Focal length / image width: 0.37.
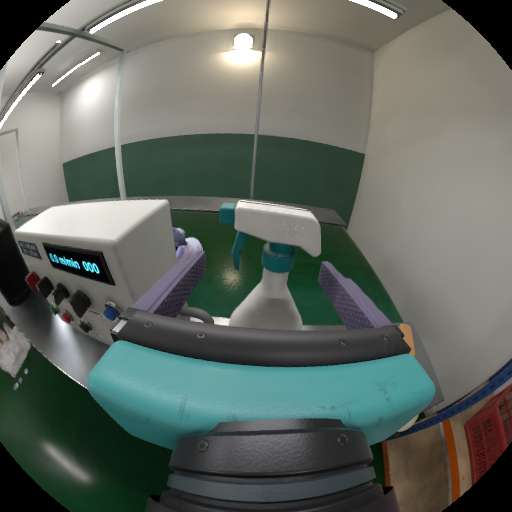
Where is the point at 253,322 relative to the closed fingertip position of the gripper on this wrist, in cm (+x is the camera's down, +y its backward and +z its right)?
(6.9, -1.4, -1.1)

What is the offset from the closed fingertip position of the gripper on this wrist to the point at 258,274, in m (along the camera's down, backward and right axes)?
(0.039, -0.309, -0.001)

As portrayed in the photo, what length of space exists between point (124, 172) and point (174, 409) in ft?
10.108

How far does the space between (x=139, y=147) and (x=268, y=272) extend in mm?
2776

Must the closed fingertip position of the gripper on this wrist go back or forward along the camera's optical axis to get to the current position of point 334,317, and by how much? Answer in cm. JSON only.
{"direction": "forward", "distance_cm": 19.2}

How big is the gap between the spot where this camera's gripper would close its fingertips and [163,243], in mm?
135

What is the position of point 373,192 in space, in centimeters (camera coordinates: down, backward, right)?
(-69.5, -173.0, 128.5)

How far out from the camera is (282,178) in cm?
213.1

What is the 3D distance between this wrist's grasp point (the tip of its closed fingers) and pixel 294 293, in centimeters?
28.2

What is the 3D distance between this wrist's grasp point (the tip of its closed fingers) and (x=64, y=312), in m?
0.393

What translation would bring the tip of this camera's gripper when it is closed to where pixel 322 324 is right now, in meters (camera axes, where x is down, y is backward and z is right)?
(0.139, -0.175, 0.138)

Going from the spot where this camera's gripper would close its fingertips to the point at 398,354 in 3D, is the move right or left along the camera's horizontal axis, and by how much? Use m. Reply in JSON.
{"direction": "right", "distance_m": 0.054}

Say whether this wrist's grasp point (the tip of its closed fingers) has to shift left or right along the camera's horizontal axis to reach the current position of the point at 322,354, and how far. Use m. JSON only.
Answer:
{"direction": "right", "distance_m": 0.017}

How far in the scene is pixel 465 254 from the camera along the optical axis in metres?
0.611

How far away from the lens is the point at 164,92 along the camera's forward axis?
5.046 ft

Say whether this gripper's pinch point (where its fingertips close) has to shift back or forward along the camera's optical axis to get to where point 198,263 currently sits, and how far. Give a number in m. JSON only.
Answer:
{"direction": "back", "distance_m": 0.031}

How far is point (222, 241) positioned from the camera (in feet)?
2.143

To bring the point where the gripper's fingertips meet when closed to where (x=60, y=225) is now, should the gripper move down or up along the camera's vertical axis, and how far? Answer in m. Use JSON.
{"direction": "up", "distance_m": 0.053}

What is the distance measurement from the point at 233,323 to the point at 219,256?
0.359m

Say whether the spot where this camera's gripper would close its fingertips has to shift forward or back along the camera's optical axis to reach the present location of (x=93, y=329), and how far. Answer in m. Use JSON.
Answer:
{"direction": "forward", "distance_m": 0.036}
